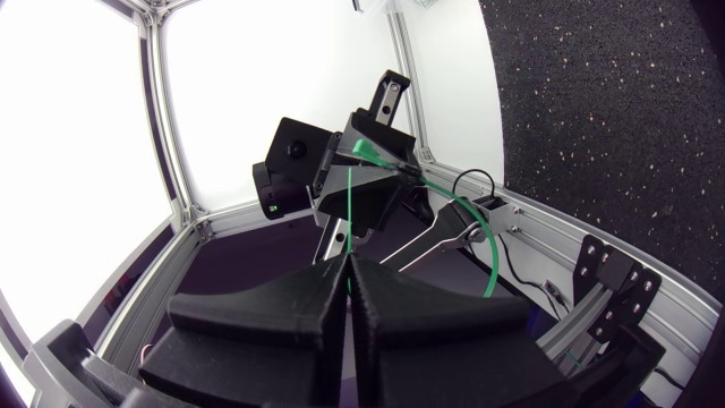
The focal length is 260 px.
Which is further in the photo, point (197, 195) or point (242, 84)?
point (197, 195)

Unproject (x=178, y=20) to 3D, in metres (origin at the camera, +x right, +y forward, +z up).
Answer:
(-0.544, 0.535, 0.533)

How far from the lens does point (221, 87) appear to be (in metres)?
0.640

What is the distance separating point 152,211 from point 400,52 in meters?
0.838

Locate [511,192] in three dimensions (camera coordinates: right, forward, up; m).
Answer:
(0.317, 0.442, -0.002)

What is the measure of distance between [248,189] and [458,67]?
2.194 feet

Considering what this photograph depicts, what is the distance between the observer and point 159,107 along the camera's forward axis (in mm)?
572

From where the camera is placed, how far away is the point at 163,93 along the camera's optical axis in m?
0.569

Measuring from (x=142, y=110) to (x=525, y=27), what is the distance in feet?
2.935

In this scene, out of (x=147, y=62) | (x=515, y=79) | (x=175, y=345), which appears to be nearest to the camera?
(x=175, y=345)

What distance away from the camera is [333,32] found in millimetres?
665

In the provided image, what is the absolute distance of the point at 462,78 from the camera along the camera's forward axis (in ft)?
1.684

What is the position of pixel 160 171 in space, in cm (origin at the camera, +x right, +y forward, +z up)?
(-53.9, 57.8, 5.4)

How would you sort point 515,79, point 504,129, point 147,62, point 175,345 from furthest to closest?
point 147,62
point 504,129
point 515,79
point 175,345

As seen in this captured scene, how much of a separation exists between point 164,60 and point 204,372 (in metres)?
0.881

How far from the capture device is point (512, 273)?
1.594 feet

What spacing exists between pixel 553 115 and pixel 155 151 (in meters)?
0.905

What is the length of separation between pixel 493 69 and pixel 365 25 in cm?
44.9

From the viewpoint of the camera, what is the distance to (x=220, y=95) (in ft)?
2.117

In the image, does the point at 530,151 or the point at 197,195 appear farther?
the point at 197,195

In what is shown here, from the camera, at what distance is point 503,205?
42.2 cm

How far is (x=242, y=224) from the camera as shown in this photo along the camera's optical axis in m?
0.735

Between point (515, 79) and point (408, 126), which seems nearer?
point (515, 79)
